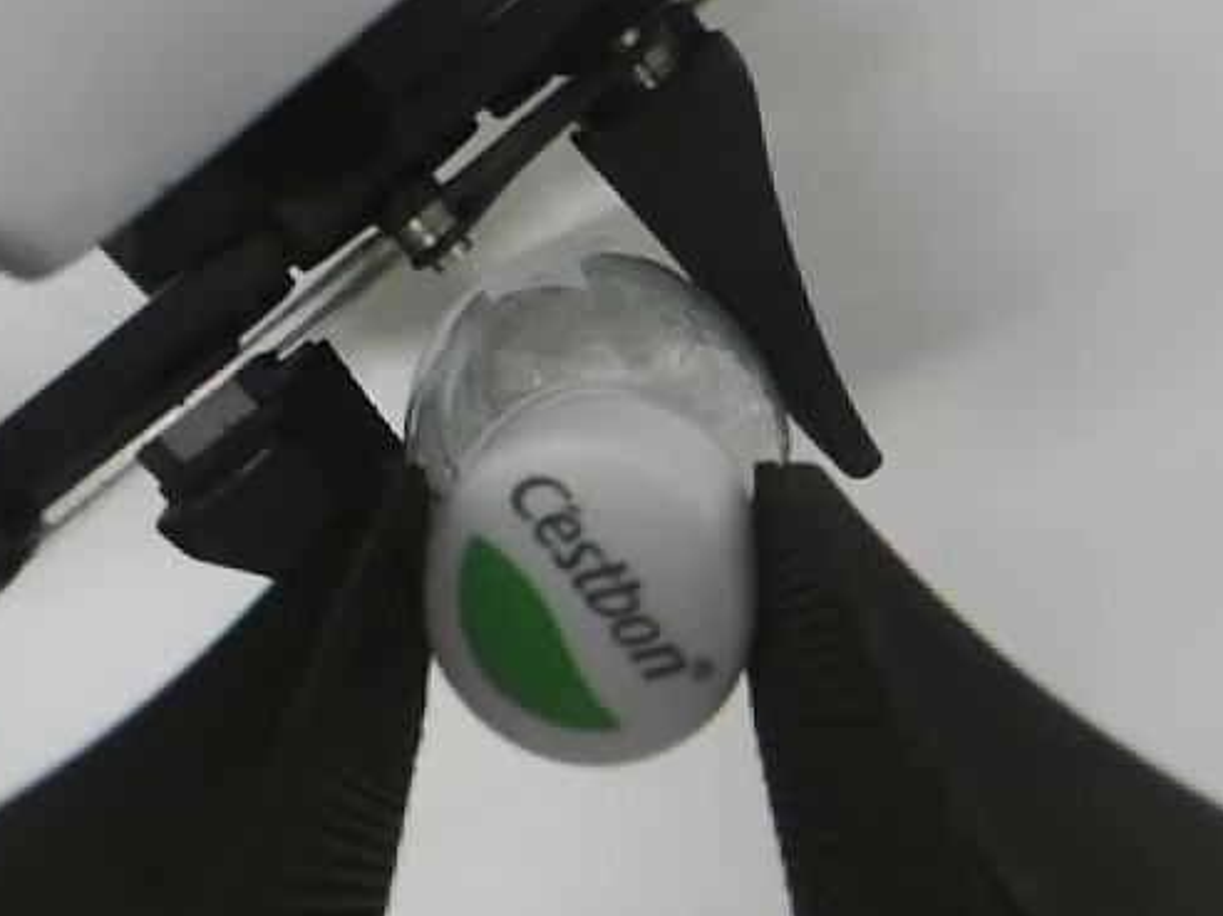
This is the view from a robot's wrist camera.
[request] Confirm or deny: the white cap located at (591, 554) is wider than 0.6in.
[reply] Yes
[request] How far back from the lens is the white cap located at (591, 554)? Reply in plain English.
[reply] 4in or so.
